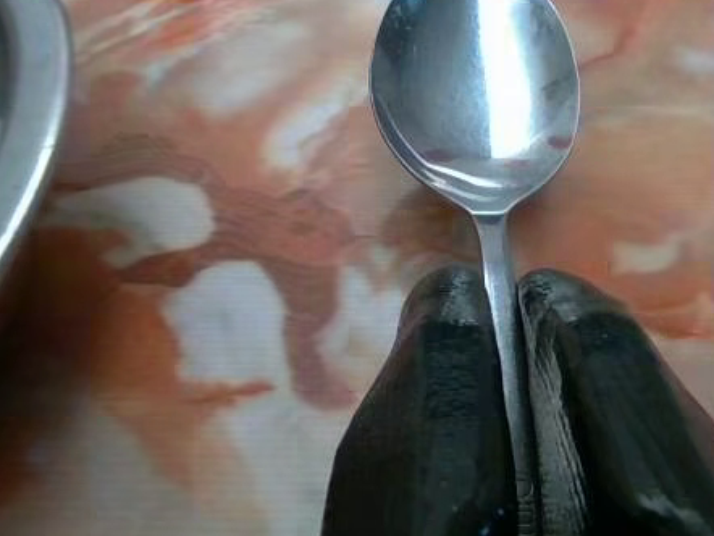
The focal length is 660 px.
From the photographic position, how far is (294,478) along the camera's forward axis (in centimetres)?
10.1

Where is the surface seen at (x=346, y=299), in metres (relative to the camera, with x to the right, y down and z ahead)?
(-0.002, 0.006, 0.123)

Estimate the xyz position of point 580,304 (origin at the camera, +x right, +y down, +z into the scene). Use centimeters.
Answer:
(2.9, 0.5, 8.3)

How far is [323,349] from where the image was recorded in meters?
0.116

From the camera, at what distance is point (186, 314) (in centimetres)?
12.4

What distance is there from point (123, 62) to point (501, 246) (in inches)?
4.61

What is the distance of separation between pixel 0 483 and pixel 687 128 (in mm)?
156

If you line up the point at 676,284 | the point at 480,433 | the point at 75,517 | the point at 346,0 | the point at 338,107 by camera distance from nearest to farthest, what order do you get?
the point at 480,433 → the point at 75,517 → the point at 676,284 → the point at 338,107 → the point at 346,0

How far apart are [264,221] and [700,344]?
3.45 inches

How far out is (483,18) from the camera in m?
0.133

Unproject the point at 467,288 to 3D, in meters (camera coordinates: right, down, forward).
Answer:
(0.016, 0.003, 0.094)

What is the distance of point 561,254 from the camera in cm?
12.5

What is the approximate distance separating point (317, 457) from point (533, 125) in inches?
3.12

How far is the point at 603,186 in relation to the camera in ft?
0.447

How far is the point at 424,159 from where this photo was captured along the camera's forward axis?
5.25 inches

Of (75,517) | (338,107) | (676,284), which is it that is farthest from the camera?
(338,107)

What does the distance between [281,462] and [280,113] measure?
0.290ft

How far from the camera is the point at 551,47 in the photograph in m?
0.135

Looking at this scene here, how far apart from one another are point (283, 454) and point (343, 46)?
11.5cm

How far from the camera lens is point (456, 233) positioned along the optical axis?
0.131 meters

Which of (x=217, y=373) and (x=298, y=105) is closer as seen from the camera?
(x=217, y=373)

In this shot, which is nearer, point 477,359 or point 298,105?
point 477,359

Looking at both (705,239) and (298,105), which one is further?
(298,105)
